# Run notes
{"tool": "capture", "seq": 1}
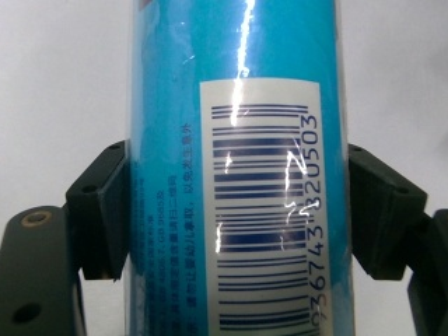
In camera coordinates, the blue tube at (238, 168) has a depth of 6.8 centimeters.
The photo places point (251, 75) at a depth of 6.9 centimeters.
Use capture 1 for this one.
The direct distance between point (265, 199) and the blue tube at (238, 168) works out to 0.9 centimeters.
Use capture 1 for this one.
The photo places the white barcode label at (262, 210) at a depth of 6.7 centimeters.
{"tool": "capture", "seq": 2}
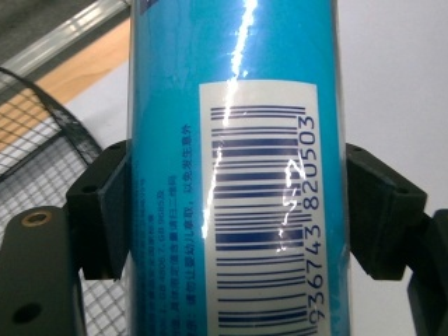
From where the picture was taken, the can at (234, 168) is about 6.6 centimeters away.
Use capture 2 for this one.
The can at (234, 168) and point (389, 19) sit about 40.6 centimeters from each other.
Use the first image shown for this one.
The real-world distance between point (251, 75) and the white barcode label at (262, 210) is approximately 3.1 centimeters.
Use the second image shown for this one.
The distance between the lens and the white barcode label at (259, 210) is 6.5 centimeters.
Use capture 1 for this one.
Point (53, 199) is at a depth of 19.7 centimeters.
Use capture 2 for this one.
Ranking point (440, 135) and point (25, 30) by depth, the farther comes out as point (25, 30).
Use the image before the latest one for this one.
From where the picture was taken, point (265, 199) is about 6.8 centimeters away.
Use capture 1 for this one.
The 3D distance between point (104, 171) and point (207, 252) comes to 3.8 centimeters.
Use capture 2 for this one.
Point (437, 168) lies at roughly 32.7 centimeters from the camera.
